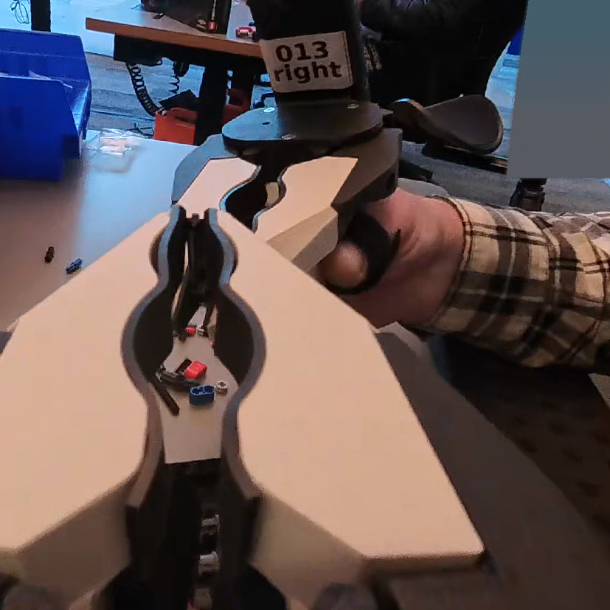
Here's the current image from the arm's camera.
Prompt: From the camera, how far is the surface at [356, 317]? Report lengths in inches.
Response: 4.0 in

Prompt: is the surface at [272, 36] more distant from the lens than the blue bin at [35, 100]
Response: nope

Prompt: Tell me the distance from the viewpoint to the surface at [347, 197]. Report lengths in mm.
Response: 213 mm

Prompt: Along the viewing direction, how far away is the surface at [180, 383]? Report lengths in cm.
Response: 34.9 cm

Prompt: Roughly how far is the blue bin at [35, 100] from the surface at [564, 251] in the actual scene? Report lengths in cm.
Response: 43.3 cm

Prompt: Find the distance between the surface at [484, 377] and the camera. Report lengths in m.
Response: 0.397 m

